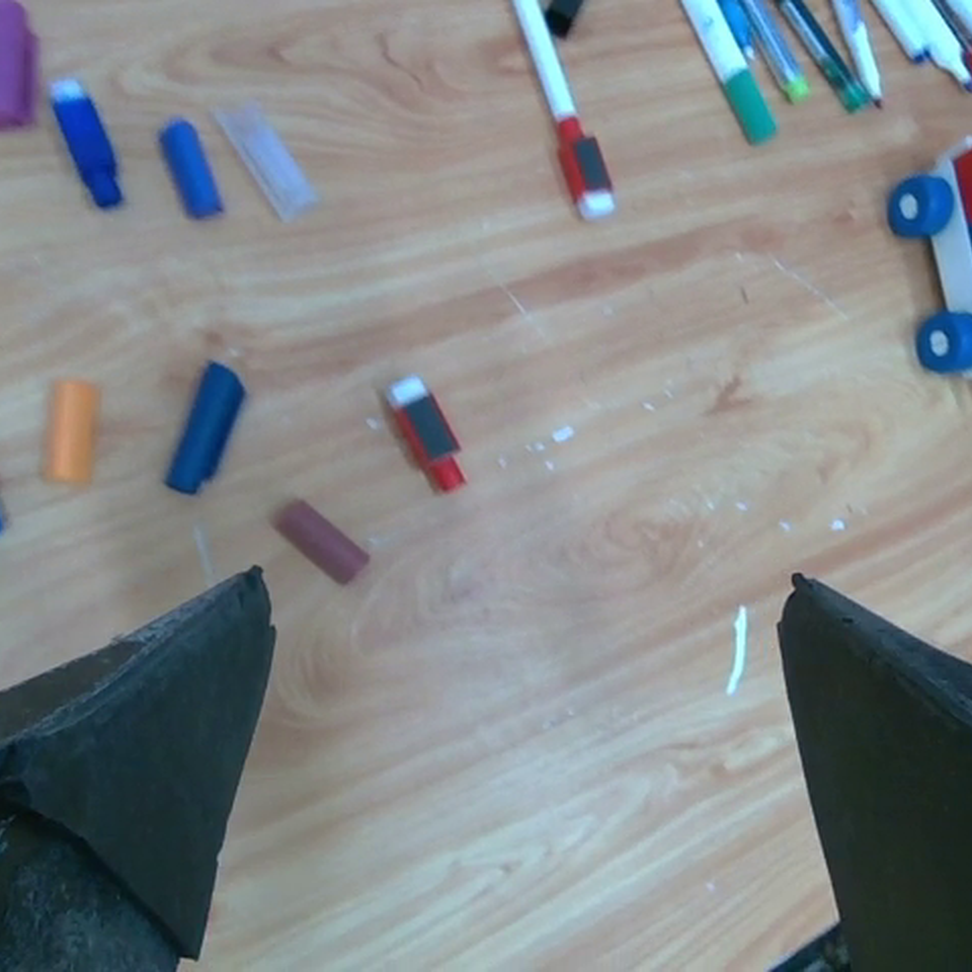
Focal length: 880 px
Sideways, where's the white pen at pixel (863, 45) compared to the fingertips? (Unit: m) Format: JSON Positive means right. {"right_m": 0.152}
What's the approach-axis offset to the white pen at pixel (863, 45) from the fingertips? (Unit: m) Format: JSON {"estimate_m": 0.336}
